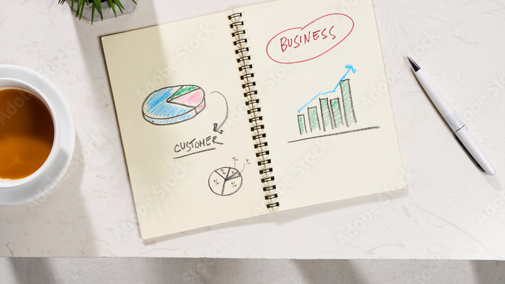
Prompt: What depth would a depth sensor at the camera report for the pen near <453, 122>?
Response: Approximately 42.0 cm

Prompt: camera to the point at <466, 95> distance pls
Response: Approximately 42.8 cm

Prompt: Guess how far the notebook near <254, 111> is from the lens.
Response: Approximately 42.5 cm

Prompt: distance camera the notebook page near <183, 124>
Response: Approximately 42.4 cm

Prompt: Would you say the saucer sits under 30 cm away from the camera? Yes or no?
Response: No

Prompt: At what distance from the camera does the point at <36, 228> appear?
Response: Approximately 43.1 cm

